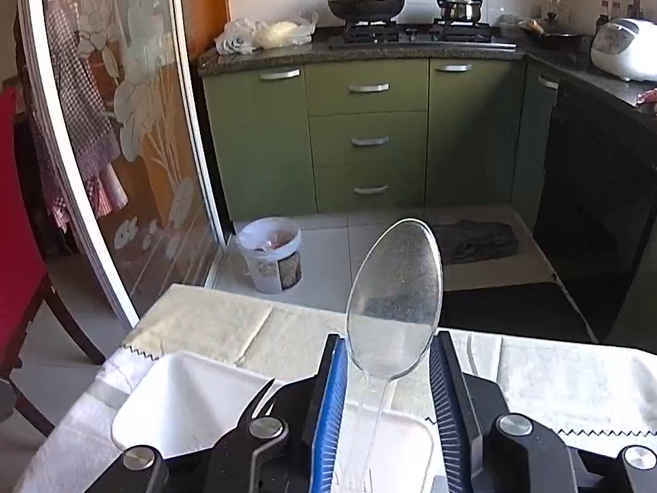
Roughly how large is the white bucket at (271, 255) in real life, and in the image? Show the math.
Actual size ≈ 29.5 cm
Edge pixels: (258, 219), (291, 288)
Apparent size = √((291 - 258)² + (288 - 219)²) = 76 px
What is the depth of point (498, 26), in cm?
184.8
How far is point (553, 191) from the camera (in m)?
1.415
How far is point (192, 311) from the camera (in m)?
0.442
